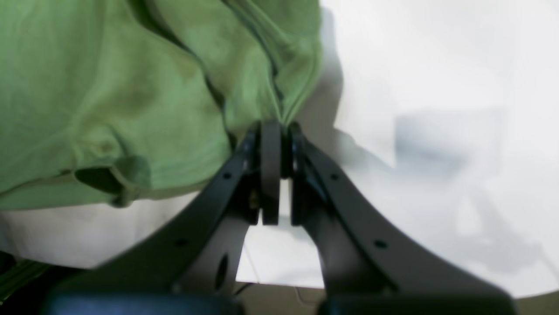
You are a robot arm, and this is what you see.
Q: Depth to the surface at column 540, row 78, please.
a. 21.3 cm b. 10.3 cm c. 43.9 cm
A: b. 10.3 cm
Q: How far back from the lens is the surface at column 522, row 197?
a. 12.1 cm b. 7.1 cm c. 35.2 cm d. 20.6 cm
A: a. 12.1 cm
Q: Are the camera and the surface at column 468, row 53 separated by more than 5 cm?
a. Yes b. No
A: a. Yes
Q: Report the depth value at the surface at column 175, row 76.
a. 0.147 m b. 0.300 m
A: a. 0.147 m
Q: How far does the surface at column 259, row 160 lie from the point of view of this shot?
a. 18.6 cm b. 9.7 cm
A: b. 9.7 cm
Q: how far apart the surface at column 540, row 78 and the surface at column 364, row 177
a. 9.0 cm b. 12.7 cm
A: a. 9.0 cm
